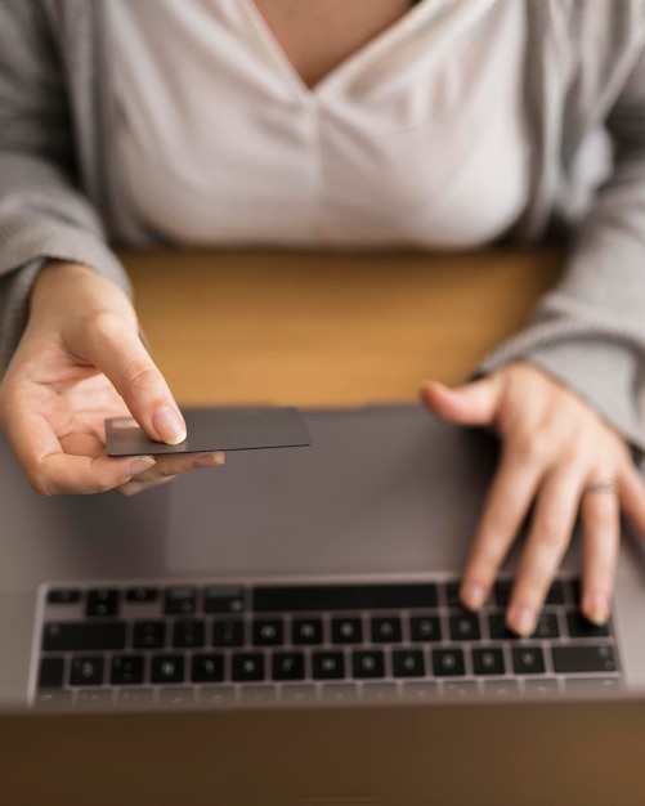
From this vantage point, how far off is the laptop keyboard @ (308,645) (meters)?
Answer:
0.639
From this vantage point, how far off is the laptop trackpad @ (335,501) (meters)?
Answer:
0.688
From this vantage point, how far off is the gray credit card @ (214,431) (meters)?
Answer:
0.521
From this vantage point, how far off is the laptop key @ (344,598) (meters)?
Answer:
0.652
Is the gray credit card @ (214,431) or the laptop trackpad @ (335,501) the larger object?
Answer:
laptop trackpad
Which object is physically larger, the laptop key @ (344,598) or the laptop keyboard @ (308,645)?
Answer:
laptop keyboard
